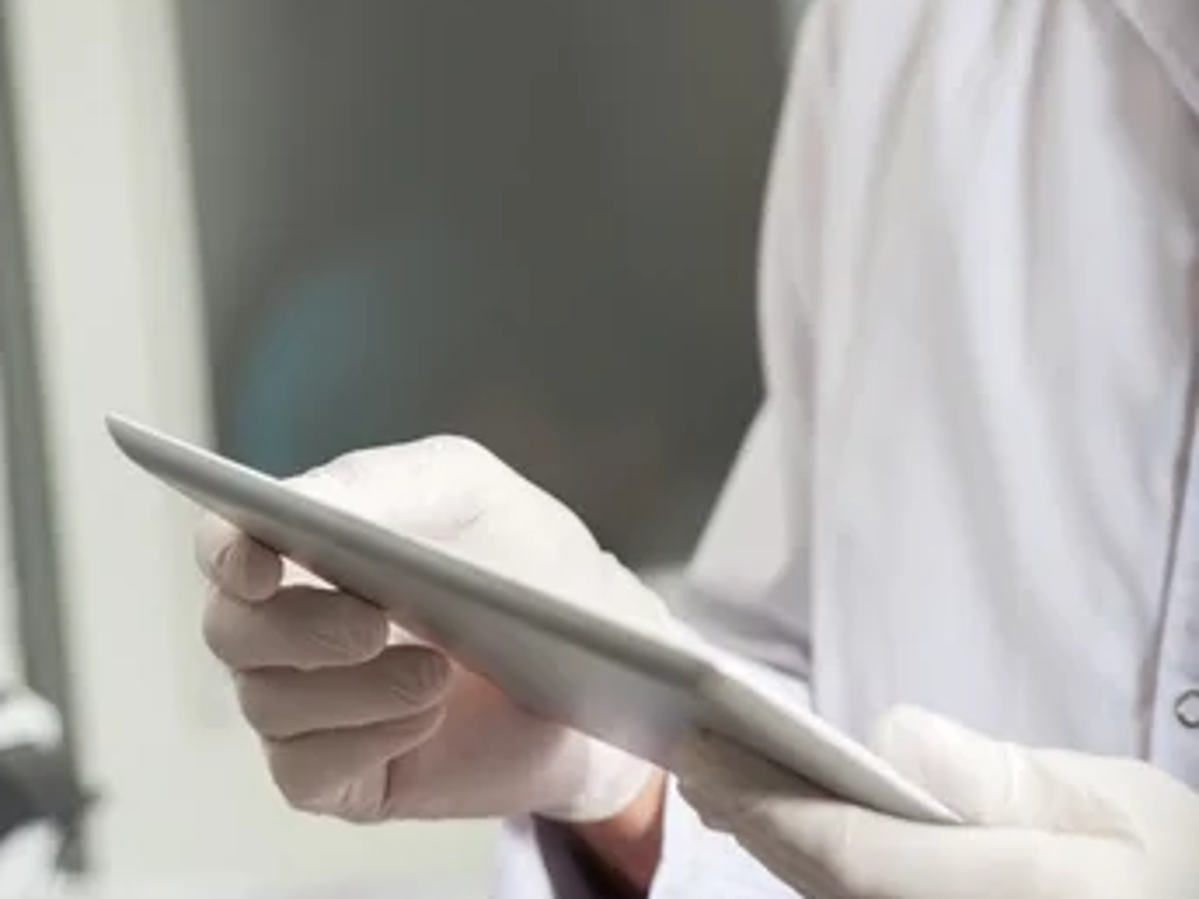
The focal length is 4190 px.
Query: What is the distance between the camera and the white latex glove at (399, 688)? No need to be exact.
Result: 102 centimeters
Query: Range to pixel (967, 639)? No need to be exact.
Result: 106 centimeters
Query: distance camera pixel (984, 106)
No need to be exact.
Result: 108 centimeters
